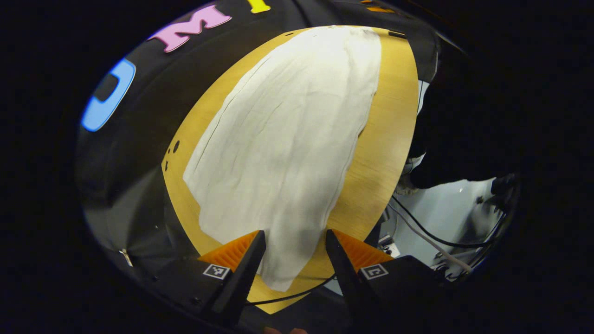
The distance between the camera and the surface at column 178, row 137 comes out to 0.423 meters.
The distance between the lens and the surface at column 339, row 223 is 0.146 meters.
From the viewpoint of this photo, the surface at column 364, row 86 is 0.167 meters away.
